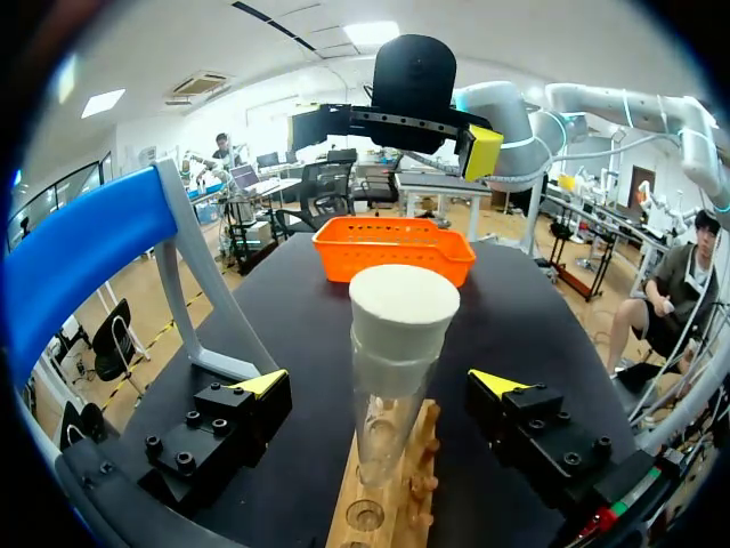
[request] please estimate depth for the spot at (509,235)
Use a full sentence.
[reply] The spot at (509,235) appears at a camera distance of 2958 mm.
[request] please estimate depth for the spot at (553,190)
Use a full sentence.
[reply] The spot at (553,190) appears at a camera distance of 3652 mm.
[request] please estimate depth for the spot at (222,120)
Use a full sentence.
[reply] The spot at (222,120) appears at a camera distance of 3780 mm.
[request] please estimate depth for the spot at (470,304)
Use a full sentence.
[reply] The spot at (470,304) appears at a camera distance of 402 mm.
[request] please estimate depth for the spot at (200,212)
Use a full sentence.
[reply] The spot at (200,212) appears at a camera distance of 3738 mm.
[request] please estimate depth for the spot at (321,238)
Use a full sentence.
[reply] The spot at (321,238) appears at a camera distance of 448 mm.
